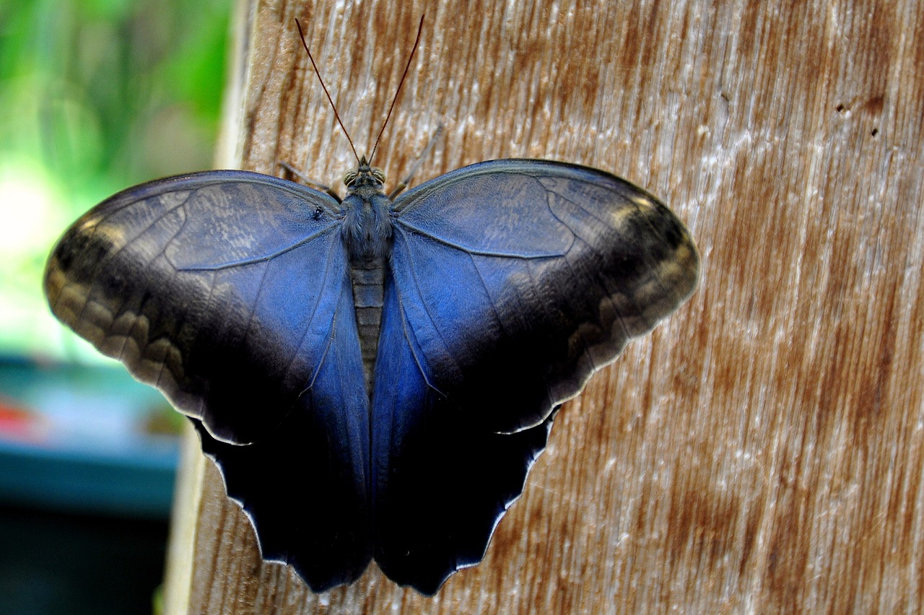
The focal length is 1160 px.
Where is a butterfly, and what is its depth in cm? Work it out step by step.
Pixel: (372, 339)
Edges: (68, 325), (682, 302)
Size in the image = √((682 − 68)² + (325 − 302)²) = 614 px
Actual size ≈ 11.8 cm
Distance from the camera = focal length × actual size ÷ size in the image = 1160 × 11.8 ÷ 614 = 22.3 cm
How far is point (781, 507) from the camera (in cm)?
24.2
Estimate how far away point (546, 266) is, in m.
0.222
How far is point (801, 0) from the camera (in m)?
0.240
